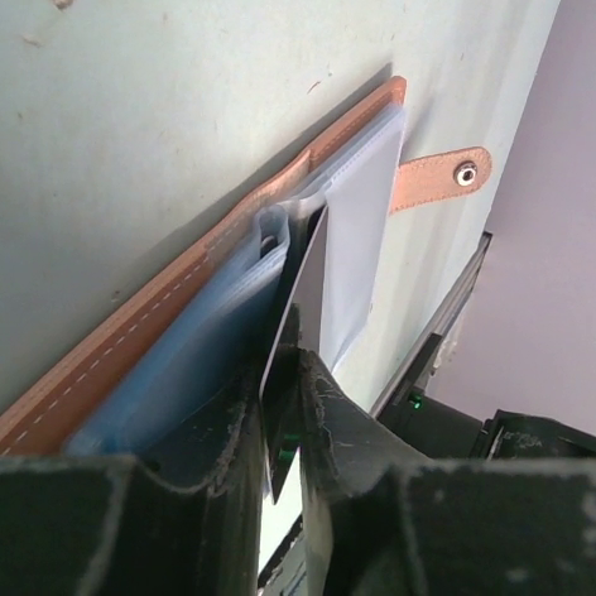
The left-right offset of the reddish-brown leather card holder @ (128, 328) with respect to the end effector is 1.0 in left.
